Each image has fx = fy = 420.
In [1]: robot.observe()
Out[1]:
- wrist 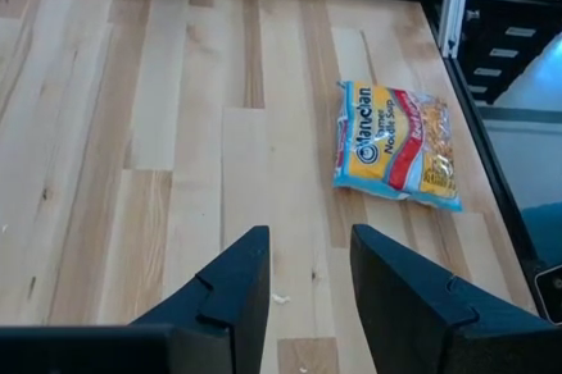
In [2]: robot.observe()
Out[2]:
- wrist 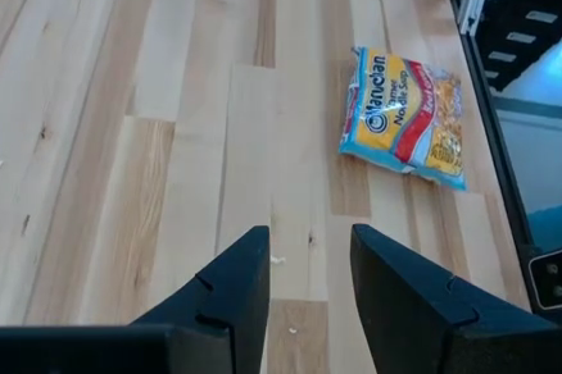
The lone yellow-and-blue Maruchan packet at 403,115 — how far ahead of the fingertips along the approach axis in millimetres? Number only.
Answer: 273
